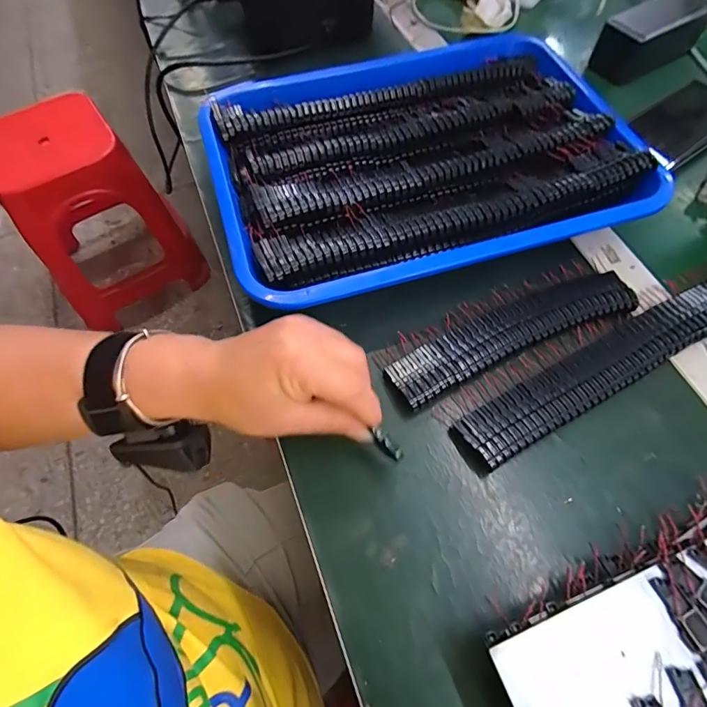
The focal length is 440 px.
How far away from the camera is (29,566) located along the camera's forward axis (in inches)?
7.69

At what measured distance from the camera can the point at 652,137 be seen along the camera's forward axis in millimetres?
474

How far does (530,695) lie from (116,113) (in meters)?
1.766

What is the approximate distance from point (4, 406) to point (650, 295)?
479mm

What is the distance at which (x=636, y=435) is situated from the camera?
307 mm

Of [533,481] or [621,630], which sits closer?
[621,630]

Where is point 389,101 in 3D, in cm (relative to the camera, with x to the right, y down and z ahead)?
(3.4, -23.8, 41.4)

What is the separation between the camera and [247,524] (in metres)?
0.479

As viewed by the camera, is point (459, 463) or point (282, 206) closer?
point (459, 463)

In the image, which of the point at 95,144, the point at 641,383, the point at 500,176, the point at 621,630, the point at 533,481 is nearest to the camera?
the point at 621,630

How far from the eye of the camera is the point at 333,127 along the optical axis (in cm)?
41.4

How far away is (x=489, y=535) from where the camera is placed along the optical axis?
0.906ft

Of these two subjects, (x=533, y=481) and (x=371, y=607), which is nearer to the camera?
(x=371, y=607)

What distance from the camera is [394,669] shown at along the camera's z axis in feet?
0.789

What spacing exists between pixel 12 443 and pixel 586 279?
17.84 inches

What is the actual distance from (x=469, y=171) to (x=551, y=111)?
0.385 feet

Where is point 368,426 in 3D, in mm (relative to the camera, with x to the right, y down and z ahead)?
(9, 45, 271)

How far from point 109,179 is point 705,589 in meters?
1.199

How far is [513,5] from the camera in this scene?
0.581 meters

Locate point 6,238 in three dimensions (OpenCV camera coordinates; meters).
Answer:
(-1.198, -0.399, 1.512)

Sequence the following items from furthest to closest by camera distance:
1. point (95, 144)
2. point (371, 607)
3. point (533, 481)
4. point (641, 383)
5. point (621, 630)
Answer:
point (95, 144) > point (641, 383) > point (533, 481) > point (371, 607) > point (621, 630)

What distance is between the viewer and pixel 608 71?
1.667 ft

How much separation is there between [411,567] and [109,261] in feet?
4.957
